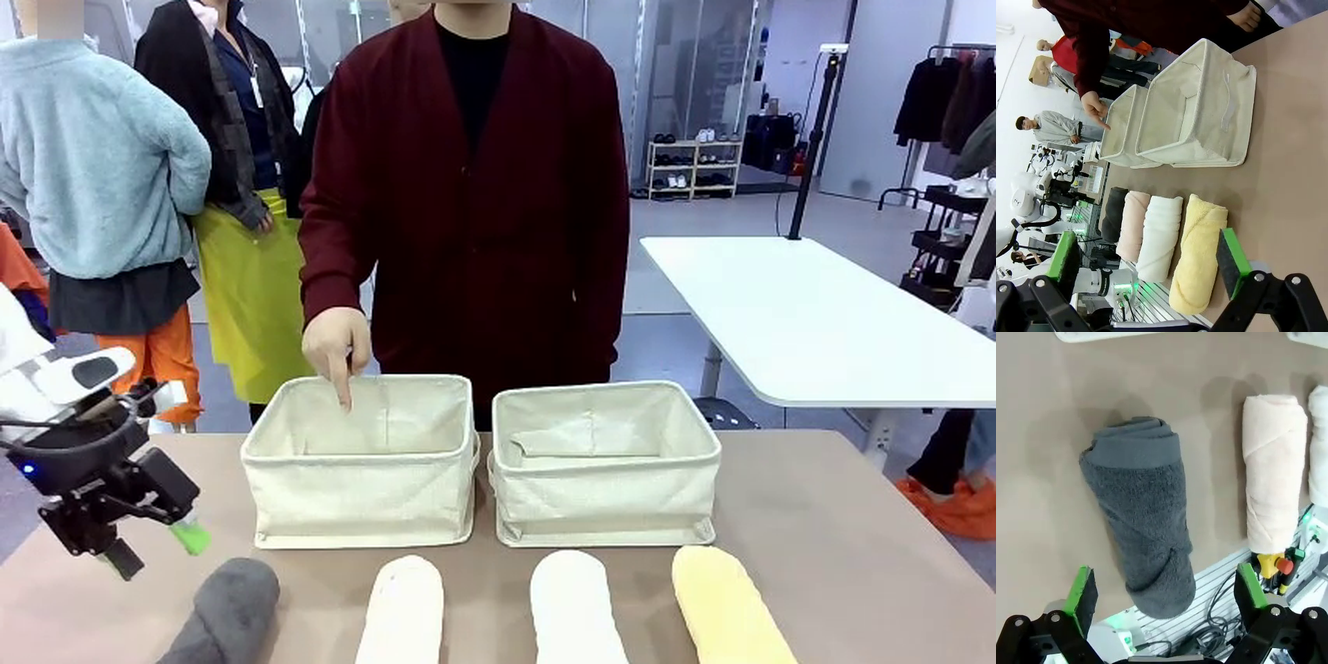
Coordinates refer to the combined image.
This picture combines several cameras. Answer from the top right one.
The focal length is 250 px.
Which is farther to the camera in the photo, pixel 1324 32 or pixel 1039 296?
pixel 1324 32

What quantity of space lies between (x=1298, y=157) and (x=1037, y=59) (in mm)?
5066

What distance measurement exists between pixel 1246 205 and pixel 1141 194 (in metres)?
0.381

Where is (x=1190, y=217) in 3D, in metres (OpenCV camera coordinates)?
(0.053, 0.093, 0.455)

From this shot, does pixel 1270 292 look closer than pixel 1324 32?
Yes

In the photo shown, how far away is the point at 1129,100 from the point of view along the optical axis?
0.793 m

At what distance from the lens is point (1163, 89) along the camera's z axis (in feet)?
2.244

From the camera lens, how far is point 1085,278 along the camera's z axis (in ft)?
3.099

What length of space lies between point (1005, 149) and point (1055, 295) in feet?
17.766

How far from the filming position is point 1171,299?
17.44 inches

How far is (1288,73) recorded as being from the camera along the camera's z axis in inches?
15.82

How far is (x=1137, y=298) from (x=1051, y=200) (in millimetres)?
545

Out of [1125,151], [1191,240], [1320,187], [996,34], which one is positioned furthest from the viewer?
[996,34]

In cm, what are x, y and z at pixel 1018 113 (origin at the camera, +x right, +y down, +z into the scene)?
(-296.1, -110.8, 451.1)

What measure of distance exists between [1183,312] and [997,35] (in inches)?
235.36

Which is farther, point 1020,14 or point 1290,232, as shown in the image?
point 1020,14

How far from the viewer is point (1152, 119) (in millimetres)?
674

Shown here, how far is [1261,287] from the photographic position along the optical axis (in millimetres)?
87

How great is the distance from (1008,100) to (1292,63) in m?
5.388

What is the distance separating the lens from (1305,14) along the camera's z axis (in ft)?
3.679

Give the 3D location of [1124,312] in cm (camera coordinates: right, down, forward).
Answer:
(-15.6, 63.5, 94.9)

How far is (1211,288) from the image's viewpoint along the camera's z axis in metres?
0.438

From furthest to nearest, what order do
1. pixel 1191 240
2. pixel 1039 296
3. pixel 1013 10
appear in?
pixel 1013 10 > pixel 1191 240 > pixel 1039 296
